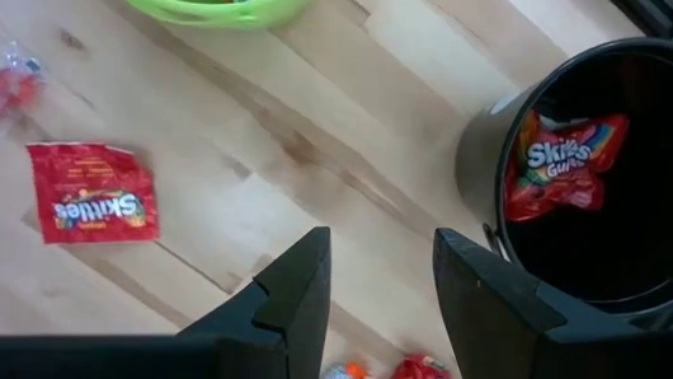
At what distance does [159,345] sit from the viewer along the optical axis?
0.119 ft

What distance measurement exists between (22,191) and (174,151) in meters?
0.11

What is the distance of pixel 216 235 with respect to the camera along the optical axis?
31.6 cm

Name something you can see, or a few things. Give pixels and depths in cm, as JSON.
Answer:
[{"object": "red packet", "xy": [564, 163], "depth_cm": 27.5}, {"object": "black cup", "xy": [610, 172], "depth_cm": 28.6}]

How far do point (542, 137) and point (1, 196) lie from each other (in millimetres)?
388

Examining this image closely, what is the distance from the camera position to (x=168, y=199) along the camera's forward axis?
0.31m

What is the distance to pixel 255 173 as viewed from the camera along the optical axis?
0.31 metres

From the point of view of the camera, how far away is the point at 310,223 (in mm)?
318

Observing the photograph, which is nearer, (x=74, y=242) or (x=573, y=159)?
(x=573, y=159)

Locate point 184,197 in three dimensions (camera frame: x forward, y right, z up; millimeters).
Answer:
(311, -112, -6)

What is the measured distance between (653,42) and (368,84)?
17.3 centimetres

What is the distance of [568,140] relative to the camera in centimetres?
27.8

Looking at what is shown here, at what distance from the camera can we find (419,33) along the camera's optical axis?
0.30 meters

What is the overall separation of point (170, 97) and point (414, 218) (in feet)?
0.66

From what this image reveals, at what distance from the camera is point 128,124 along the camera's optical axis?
303mm

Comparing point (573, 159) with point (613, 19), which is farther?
point (613, 19)

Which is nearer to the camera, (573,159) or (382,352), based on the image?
(573,159)

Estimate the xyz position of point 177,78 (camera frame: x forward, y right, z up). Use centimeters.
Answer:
(30.0, -11.5, 8.0)
